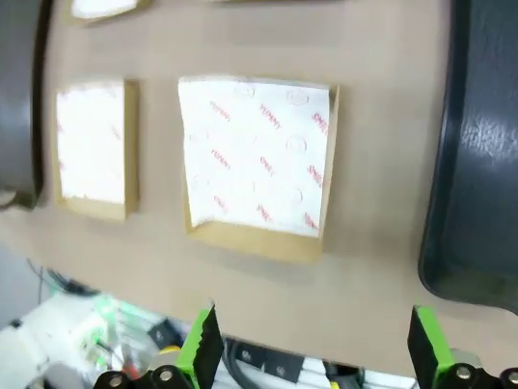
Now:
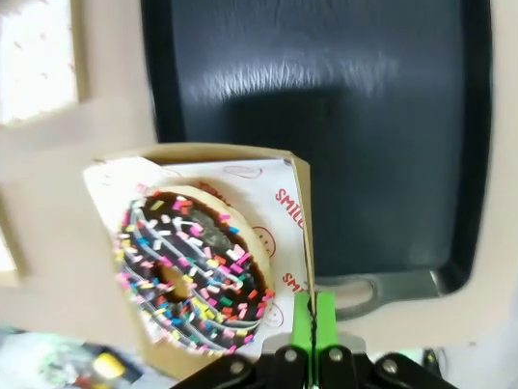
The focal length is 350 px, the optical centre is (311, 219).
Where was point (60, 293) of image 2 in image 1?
[177, 246]
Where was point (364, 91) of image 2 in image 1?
out of view
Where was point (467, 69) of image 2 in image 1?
out of view
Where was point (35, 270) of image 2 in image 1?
[150, 207]
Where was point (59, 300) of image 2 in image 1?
[171, 255]
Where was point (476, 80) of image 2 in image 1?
out of view
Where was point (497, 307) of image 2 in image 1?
out of view
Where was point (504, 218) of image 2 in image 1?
out of view
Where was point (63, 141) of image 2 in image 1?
[281, 39]
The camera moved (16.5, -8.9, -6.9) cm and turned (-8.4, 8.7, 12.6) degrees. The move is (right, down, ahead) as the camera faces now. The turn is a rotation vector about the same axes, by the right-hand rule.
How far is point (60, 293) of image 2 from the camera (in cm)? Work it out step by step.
Match in image 1: (177, 246)
Lens distortion: too large to triangulate
Depth by eye ≈ 39.2 cm
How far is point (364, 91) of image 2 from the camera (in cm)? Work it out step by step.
Match in image 1: out of view, so can't triangulate
Depth by eye ≈ 27.6 cm
